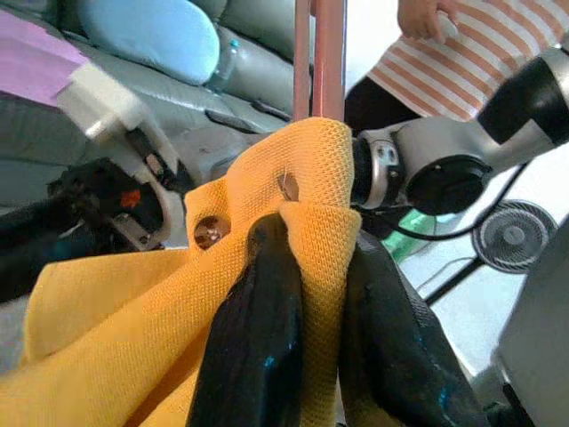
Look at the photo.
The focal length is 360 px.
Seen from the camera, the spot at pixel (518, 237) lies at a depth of 111.8 cm.
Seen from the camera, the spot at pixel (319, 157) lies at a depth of 8.0 cm.
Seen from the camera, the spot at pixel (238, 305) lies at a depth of 6.3 cm.
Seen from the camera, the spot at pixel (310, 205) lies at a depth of 7.4 cm.
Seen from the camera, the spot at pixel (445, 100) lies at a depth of 88.5 cm.
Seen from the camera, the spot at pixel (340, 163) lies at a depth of 7.9 cm.
